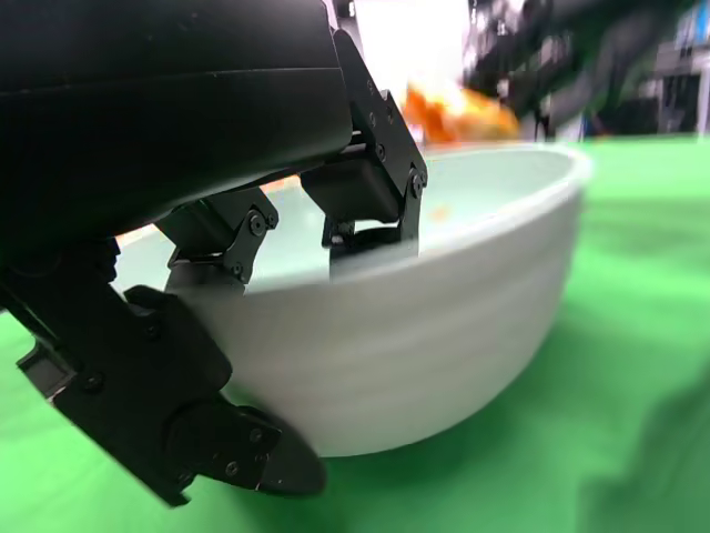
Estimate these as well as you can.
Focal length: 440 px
closer: the spot at pixel (x=121, y=149) or the spot at pixel (x=682, y=341): spot at pixel (x=121, y=149)
closer: the spot at pixel (x=616, y=273) or the spot at pixel (x=636, y=169): spot at pixel (x=616, y=273)
viewer distance to the spot at pixel (x=182, y=379) (mm): 73
depth to the spot at pixel (x=105, y=335) (mm): 63
the spot at pixel (x=275, y=150) distance from lens (mm): 62
Euclidean the spot at pixel (x=182, y=379)–the spot at pixel (x=636, y=169) (mm): 529
